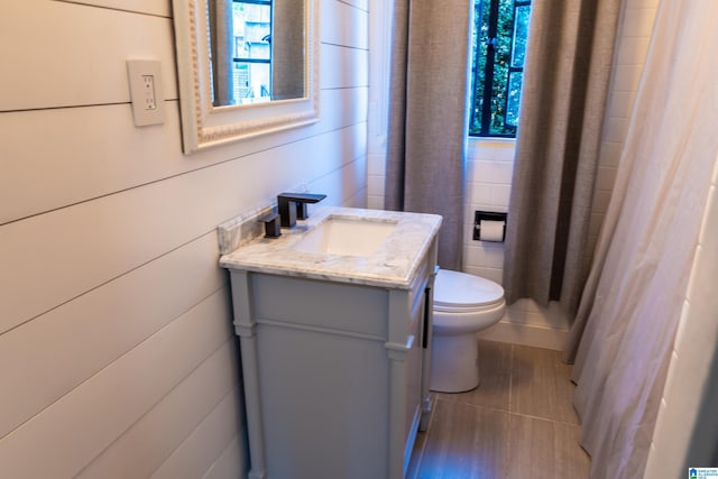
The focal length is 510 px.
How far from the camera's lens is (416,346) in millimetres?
1739

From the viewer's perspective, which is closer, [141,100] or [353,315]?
[141,100]

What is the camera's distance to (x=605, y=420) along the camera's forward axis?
1.79 m

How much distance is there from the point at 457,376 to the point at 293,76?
147cm

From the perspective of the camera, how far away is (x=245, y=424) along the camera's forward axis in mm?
1618

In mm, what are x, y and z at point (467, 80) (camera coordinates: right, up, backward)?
(505, 744, -2367)

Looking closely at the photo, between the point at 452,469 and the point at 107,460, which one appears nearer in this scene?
the point at 107,460

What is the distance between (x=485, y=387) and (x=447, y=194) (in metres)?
0.94

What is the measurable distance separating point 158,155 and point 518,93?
6.39 ft

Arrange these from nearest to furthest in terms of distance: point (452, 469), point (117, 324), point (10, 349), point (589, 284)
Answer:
point (10, 349)
point (117, 324)
point (452, 469)
point (589, 284)

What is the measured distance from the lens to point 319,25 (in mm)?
1866

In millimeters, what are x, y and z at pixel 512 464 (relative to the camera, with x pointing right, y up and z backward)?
(576, -849, -1909)

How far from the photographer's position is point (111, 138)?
3.24 feet

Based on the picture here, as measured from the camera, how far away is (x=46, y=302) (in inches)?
34.5

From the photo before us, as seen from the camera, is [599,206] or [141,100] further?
[599,206]

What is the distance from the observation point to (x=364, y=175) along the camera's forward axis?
268 cm

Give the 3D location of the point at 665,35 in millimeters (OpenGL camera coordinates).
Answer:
(1120, 745, -1852)

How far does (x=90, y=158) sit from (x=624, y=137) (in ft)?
7.21

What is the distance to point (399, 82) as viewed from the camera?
8.04 ft

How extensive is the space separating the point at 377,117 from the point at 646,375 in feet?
5.63

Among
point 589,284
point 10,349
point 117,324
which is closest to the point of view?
point 10,349

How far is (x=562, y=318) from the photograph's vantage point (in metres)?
2.64

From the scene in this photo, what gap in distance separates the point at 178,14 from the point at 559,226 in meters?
1.95
